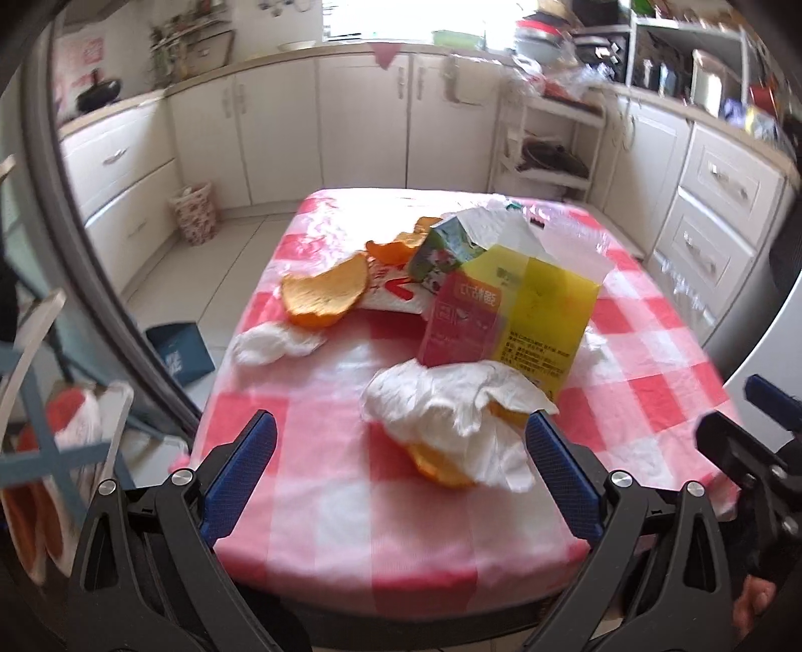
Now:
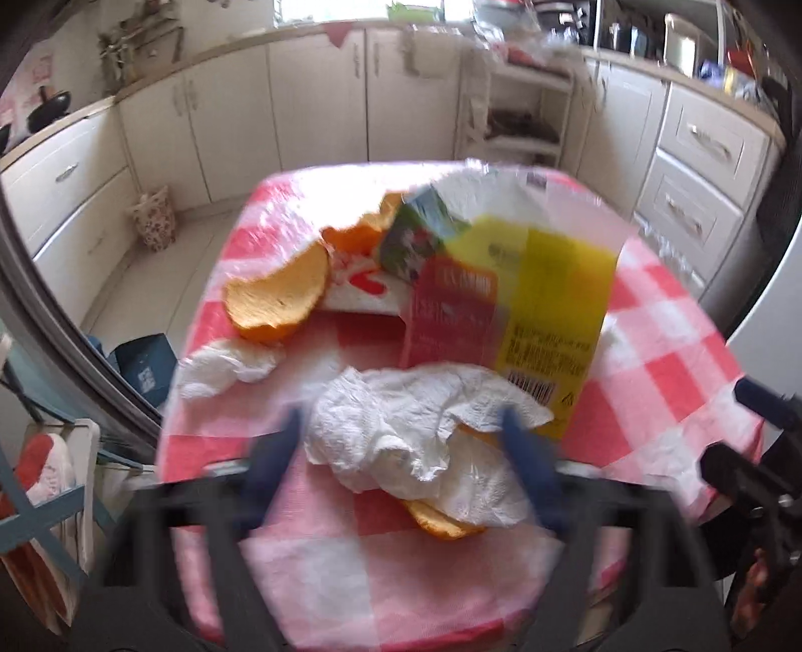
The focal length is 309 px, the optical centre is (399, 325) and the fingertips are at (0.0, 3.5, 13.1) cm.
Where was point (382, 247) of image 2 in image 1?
[413, 262]
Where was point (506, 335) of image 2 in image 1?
[502, 338]
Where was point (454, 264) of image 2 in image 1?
[469, 280]
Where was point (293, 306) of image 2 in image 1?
[336, 301]
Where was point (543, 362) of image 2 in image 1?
[529, 362]
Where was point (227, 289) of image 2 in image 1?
[281, 282]
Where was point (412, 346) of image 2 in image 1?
[429, 340]
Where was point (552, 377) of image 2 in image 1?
[536, 375]
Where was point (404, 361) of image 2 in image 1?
[422, 352]
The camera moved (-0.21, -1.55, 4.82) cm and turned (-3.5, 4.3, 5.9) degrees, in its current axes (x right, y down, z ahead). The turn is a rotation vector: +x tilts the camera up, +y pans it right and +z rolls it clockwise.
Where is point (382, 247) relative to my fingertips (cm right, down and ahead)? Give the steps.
Match in image 1: (413, 262)
Lens distortion: small
Without the rotation = (413, 262) rotated by (3.5, -4.3, -5.9) degrees = (382, 242)
Shift in y = 242 - 247 = -5 px, too small to triangulate
Depth by eye ≈ 16.6 cm
Right of the camera = (x - centre x) × depth / focal length = (382 - 399) × 16.6 / 309 = -0.9 cm
Down from the camera = (y - centre y) × depth / focal length = (247 - 325) × 16.6 / 309 = -4.2 cm
Offset = (right, down, depth) - fingertips = (-0.9, -4.2, 16.6) - (0.0, 3.5, 13.1) = (-0.9, -7.7, 3.5) cm
Would the fingertips close on that exact spot? no
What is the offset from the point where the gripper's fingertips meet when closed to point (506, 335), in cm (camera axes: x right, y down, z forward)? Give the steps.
Match in image 1: (502, 338)
Lens distortion: small
Without the rotation = (502, 338) rotated by (3.5, -4.3, -5.9) degrees = (477, 310)
Shift in x = 477 - 506 = -29 px
Pixels from centre = 477 - 399 = 78 px
Depth = (focal length × move right - pixels from centre × move ahead) / shift = (309 × (-0.21) - 78 × 4.82) / (-29) = (-64.89 - 375.96) / (-29) = -440.85 / (-29) = 15.2 cm
Right of the camera ≈ 5.5 cm
Down from the camera ≈ 0.5 cm
Offset = (right, down, depth) - fingertips = (5.5, 0.5, 15.2) - (0.0, 3.5, 13.1) = (5.5, -3.0, 2.1) cm
Would the fingertips close on that exact spot? no
